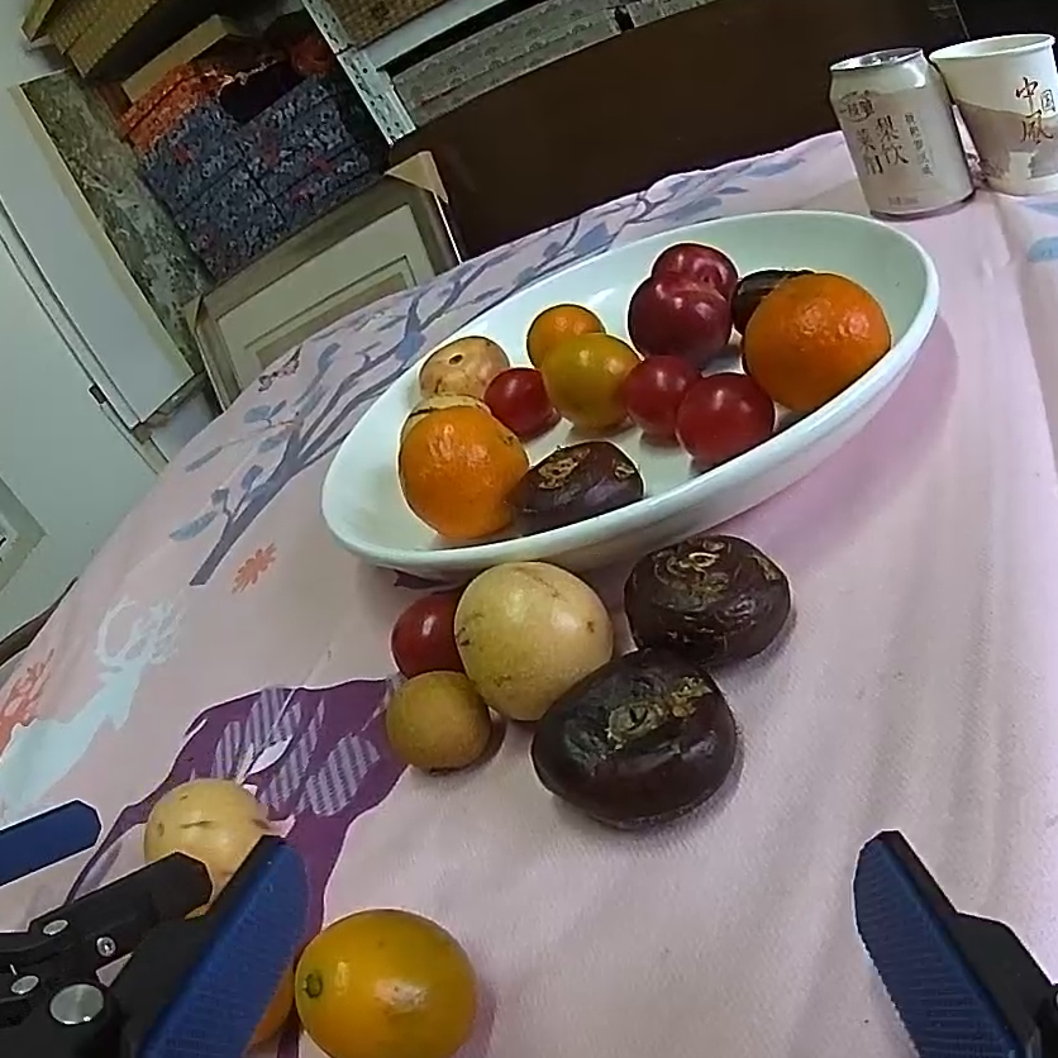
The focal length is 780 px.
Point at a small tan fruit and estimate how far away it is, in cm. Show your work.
Location: (439, 721)
Opposite edges: (406, 680), (469, 767)
Apparent size = √((469 - 406)² + (767 - 680)²) = 107 px
Physical size ≈ 2.9 cm
Depth = focal length × physical size / apparent size = 780 × 2.9 / 107 = 21.1 cm
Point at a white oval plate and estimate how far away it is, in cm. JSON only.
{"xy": [883, 354], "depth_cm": 20.6}
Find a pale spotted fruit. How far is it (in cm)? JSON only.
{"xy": [534, 639], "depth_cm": 18.9}
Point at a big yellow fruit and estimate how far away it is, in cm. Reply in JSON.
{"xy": [203, 824], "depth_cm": 20.0}
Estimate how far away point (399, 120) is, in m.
1.112
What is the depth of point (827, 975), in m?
0.130
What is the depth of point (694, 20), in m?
0.864
